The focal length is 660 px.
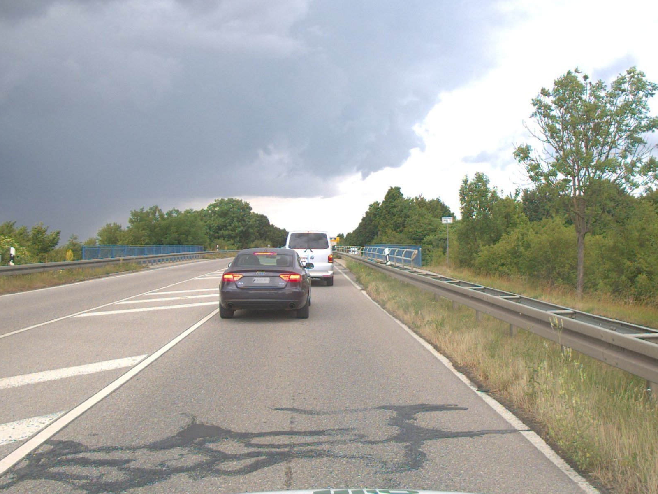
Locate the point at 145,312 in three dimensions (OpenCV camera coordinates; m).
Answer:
(-4.13, 1.39, 14.92)

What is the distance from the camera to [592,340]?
6.34m

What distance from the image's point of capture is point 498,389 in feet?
22.6

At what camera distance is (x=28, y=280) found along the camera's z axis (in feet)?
70.5

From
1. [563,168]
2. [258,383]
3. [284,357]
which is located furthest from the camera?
[563,168]

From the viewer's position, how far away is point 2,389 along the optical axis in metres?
6.98

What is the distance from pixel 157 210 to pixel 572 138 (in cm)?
5466

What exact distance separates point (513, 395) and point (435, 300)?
8.78 m

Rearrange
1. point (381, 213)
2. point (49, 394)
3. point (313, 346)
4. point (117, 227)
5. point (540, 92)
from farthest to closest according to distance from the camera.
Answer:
point (381, 213)
point (117, 227)
point (540, 92)
point (313, 346)
point (49, 394)

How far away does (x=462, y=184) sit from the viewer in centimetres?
3423

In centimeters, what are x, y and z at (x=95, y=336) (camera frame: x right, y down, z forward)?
(-383, 140, 1090)

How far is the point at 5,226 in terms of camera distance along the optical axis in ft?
101

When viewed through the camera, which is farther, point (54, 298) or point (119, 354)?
point (54, 298)

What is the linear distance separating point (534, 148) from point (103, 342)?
1497cm

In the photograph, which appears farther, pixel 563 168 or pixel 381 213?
pixel 381 213

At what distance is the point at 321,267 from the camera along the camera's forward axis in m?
23.9

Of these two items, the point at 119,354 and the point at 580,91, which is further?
the point at 580,91

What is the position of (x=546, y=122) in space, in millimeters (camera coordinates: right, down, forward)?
(6614, -3610, 20151)

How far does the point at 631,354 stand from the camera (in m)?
5.57

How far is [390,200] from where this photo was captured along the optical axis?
244 feet

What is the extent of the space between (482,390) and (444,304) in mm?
6911

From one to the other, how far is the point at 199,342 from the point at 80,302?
8.24 meters

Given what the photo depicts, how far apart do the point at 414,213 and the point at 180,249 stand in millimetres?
27094
